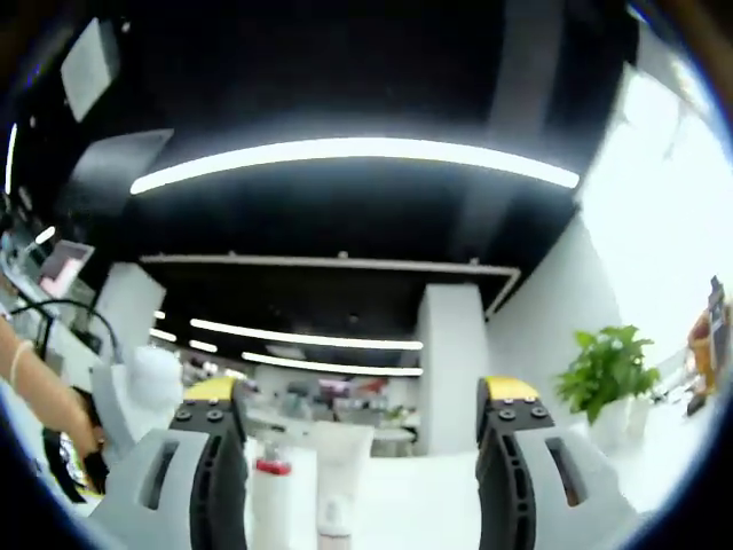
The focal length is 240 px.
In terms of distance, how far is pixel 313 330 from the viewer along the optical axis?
4652mm

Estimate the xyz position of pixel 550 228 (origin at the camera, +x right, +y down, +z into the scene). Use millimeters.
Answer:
(2193, -536, 2197)

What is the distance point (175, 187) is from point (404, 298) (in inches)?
139.51

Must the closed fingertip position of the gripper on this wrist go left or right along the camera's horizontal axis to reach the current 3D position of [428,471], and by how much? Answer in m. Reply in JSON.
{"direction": "right", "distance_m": 0.195}

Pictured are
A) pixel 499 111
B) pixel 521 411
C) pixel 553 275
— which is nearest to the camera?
pixel 521 411

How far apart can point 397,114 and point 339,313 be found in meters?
3.181

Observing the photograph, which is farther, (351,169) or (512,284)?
(512,284)

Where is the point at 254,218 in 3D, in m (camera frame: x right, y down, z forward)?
(-1.291, -0.669, 2.652)

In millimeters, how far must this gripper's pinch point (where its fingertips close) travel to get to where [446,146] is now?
1771

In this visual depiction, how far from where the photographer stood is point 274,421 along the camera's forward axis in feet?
7.035

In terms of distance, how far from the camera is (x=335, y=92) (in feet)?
4.717

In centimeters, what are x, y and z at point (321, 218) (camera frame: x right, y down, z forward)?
(-45.7, -61.3, 258.9)

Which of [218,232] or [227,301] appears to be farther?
[227,301]

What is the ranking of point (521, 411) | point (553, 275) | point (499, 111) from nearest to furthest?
1. point (521, 411)
2. point (499, 111)
3. point (553, 275)

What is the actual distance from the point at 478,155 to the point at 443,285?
6.245 feet

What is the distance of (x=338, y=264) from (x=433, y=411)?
6.599 ft

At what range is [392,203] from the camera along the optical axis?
92.00 inches

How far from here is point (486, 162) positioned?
152.4cm

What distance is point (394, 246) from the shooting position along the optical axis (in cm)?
282.6

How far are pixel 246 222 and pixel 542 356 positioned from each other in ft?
12.961

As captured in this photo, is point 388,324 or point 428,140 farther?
point 388,324

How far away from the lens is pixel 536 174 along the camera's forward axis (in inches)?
58.91

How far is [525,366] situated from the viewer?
253.5 centimetres

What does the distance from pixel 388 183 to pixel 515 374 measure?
2992mm

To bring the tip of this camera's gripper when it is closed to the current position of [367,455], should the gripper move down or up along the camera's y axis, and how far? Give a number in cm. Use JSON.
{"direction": "down", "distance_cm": 13.1}

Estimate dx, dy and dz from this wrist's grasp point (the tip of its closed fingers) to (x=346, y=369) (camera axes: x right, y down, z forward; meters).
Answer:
(-0.384, 2.076, 5.032)

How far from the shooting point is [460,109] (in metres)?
1.415
